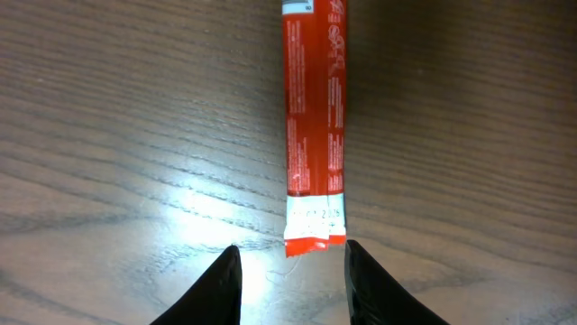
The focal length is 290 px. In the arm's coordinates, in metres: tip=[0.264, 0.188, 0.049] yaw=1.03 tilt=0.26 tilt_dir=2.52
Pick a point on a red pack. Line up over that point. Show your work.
Red pack: pixel (313, 17)
Where the gripper would land: (283, 210)
Gap right in the image ≈ 0.013 m
Gap up in the image ≈ 0.091 m
Image right, in the arm's axes = (cos(yaw), sin(yaw)) = (cos(1.03), sin(1.03)) = (0.515, 0.857)
Image up, in the arm's axes = (-sin(yaw), cos(yaw)) = (-0.857, 0.515)
Move = gap right × image right + gap up × image up = 0.013 × (0.515, 0.857) + 0.091 × (-0.857, 0.515) = (-0.071, 0.058) m
New position = tip + move = (0.264, 0.188) + (-0.071, 0.058) = (0.193, 0.246) m
Distance to move = √((-0.071)² + 0.058²) = 0.092 m
Lined up before the move (within 0.02 m)? 0.092 ≥ 0.02, so no
